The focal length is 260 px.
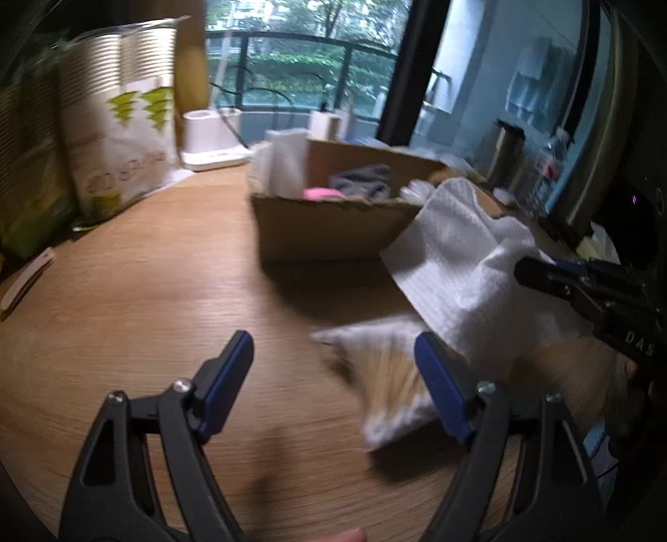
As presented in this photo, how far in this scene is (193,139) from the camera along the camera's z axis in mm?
305

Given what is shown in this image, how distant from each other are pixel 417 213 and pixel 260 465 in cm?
20.6

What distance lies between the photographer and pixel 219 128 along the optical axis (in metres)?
0.316

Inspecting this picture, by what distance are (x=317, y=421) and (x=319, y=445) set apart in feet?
0.049

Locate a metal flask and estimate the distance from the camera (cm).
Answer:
[505,150], 41.9 cm

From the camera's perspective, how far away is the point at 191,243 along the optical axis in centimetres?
20.9

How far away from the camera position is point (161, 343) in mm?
138

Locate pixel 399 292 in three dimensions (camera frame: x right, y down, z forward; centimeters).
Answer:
(5.9, 2.0, 21.5)

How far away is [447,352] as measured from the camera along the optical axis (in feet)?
0.305

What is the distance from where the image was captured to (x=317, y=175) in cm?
28.4

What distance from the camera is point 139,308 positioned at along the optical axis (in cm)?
15.0

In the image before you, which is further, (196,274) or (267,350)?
(196,274)

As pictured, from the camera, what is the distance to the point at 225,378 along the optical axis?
3.18 inches

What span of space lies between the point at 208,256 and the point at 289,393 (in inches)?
5.25

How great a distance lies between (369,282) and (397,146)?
490 millimetres

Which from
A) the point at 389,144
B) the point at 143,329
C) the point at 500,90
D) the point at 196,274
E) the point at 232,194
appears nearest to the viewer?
the point at 143,329

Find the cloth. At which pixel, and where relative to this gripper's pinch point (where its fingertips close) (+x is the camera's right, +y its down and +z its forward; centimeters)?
(466, 259), offset (9.0, -4.2, 2.2)

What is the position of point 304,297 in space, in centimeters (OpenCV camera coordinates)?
(-2.1, 2.1, 19.4)

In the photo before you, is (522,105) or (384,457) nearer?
(384,457)
